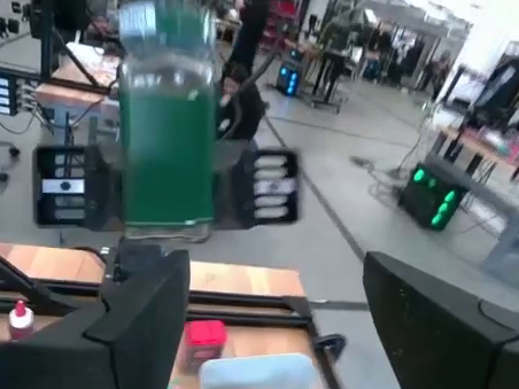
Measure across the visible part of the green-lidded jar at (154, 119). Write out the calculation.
True span ~ 4.1 cm
Edge pixels: (121, 119), (215, 119)
Span in the image = 215 - 121 = 94 px
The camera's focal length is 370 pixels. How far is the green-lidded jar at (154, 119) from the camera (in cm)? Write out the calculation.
Distance from the camera = focal length * true span / span in the image = 370 * 4.1 / 94 = 16.1 cm
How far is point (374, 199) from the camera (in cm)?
385.4
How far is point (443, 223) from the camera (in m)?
3.493
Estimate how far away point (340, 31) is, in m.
5.982
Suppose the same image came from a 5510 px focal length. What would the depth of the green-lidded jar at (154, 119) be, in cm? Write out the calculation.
Distance from the camera = focal length * true span / span in the image = 5510 * 4.1 / 94 = 240.3 cm
